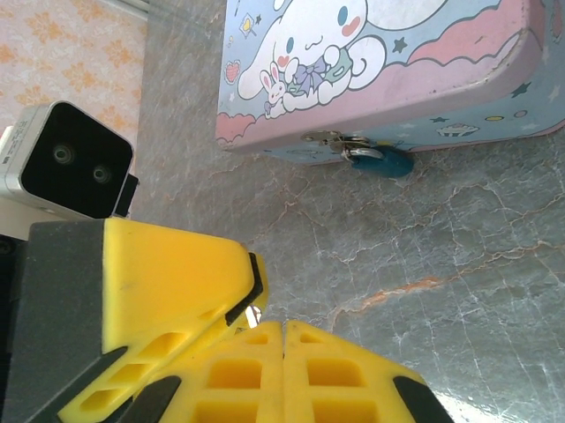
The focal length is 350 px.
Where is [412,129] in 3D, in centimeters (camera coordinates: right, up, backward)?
(5.6, 3.5, -15.2)

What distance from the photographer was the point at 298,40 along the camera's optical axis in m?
0.167

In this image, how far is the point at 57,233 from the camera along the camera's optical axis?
0.091m

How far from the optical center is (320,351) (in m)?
0.074

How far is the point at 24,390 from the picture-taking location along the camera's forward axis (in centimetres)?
7.6

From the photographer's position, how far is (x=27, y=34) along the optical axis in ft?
1.973

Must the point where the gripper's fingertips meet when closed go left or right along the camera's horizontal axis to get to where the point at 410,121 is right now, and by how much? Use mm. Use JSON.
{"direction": "right", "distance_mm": 50}

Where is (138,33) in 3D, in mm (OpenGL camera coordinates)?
(-311, 368, -719)

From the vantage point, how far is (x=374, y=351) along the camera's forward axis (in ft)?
0.671

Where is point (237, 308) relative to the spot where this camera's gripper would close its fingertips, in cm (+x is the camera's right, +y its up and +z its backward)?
(-1.5, 0.6, -0.7)

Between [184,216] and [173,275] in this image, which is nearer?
[173,275]

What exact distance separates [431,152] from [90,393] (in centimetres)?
18.2

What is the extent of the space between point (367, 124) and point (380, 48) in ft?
0.096

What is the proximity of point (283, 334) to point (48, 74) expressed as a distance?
0.737 meters

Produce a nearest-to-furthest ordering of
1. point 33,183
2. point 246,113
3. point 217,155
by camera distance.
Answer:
point 33,183
point 246,113
point 217,155

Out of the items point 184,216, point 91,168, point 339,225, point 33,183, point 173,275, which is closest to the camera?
point 173,275

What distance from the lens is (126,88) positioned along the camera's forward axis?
699 millimetres

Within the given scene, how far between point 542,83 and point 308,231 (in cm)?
17.0

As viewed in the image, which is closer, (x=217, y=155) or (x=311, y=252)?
(x=311, y=252)

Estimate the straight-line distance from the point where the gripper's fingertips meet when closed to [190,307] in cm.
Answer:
2.8

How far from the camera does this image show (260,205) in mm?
309

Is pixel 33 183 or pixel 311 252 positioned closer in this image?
pixel 33 183

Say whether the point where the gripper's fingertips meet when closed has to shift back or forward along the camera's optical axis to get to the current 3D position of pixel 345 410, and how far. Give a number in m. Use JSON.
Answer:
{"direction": "back", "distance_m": 0.034}

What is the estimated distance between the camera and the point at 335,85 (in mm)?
145

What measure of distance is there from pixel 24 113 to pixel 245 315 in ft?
0.416

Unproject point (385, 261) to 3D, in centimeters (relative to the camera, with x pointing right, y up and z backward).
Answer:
(5.9, -3.1, -20.5)

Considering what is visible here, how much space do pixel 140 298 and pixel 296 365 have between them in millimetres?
39
